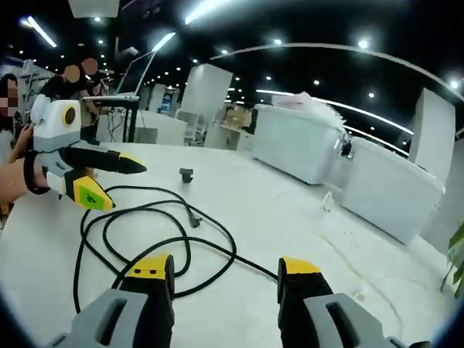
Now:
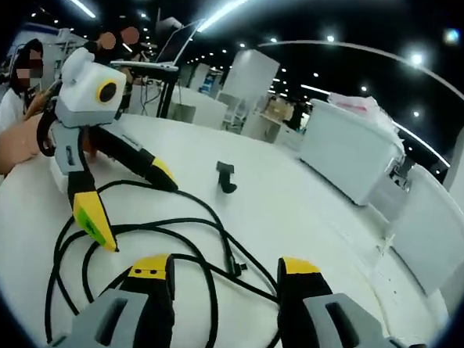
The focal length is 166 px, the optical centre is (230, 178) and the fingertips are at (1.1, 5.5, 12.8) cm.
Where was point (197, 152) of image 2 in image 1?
[164, 164]
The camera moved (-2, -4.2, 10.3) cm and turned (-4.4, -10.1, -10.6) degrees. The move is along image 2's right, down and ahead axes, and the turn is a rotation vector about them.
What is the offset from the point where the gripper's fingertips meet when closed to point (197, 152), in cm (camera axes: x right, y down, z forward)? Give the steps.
Match in image 1: (164, 164)
Lens distortion: small
Without the rotation = (164, 164) rotated by (4.4, 10.1, 10.6) degrees = (200, 143)
Shift in y = 143 - 152 = -9 px, too small to triangulate
Depth by eye: about 34.8 cm
Right of the camera = (x - centre x) * depth / focal length = (197 - 230) * 34.8 / 166 = -6.9 cm
Down from the camera = (y - centre y) * depth / focal length = (152 - 178) * 34.8 / 166 = -5.5 cm
Offset = (right, down, depth) - fingertips = (-6.9, -5.5, 34.8) - (1.1, 5.5, 12.8) = (-8.0, -11.0, 22.0) cm
Would the fingertips close on that exact spot? no
